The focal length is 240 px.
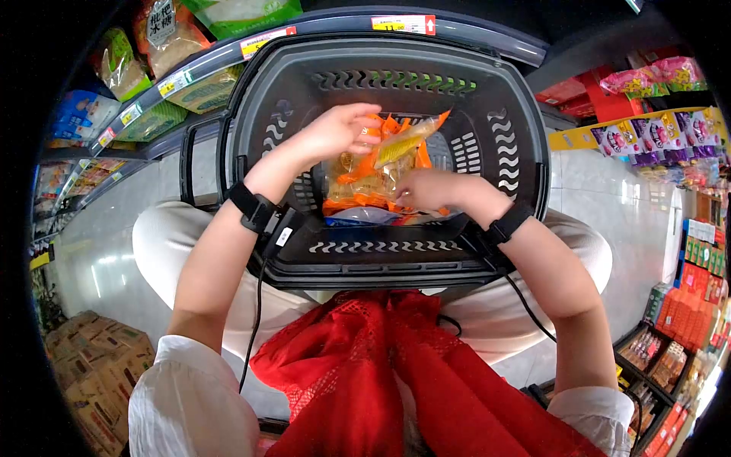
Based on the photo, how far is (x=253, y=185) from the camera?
0.656 ft

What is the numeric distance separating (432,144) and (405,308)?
18.97 inches

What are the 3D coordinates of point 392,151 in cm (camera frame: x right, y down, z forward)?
(0.9, -16.3, 38.7)

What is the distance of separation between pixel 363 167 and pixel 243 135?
0.20 m

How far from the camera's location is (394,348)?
0.27 metres

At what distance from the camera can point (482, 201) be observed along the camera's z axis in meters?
0.25

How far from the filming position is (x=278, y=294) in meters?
0.31

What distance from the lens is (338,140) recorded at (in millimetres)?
234

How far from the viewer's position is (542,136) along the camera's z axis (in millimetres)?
304

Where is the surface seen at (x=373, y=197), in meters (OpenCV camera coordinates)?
(-0.027, -0.095, 0.465)

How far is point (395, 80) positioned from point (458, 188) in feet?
0.84

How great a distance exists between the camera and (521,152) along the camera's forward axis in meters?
0.35

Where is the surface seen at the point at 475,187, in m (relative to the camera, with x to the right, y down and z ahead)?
(0.102, -0.067, 0.252)

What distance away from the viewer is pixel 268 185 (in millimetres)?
206

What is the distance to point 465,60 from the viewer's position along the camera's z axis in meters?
0.28
